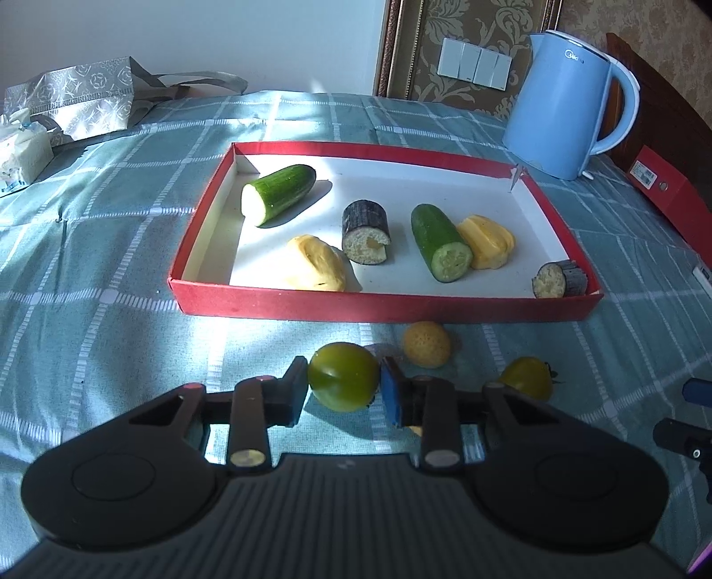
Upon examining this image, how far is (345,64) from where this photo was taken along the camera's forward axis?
58.8cm

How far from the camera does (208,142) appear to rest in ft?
1.195

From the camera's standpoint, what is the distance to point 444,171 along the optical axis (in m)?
0.327

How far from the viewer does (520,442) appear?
60mm

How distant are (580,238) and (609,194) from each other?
260 mm

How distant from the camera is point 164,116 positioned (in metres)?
0.424

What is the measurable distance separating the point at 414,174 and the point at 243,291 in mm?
229

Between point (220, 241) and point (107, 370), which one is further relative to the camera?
point (220, 241)

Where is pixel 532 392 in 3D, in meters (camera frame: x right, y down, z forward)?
(0.106, 0.062, 0.158)

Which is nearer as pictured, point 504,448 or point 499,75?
point 504,448

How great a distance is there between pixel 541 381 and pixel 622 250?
307 mm

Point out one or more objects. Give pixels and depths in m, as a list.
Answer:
- tan round fruit (426, 343): 0.179 m
- red tray (383, 307): 0.195 m
- checked tablecloth (111, 267): 0.210 m
- blue kettle (563, 105): 0.365 m
- green tomato (343, 377): 0.136 m

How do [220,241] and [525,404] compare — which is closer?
[525,404]

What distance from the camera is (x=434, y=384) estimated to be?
96 mm

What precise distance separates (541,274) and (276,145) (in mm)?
268

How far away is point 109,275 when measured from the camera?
0.673ft

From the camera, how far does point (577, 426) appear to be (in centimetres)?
6.0

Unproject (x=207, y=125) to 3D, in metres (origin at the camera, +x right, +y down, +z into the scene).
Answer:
(-0.192, -0.219, 0.398)
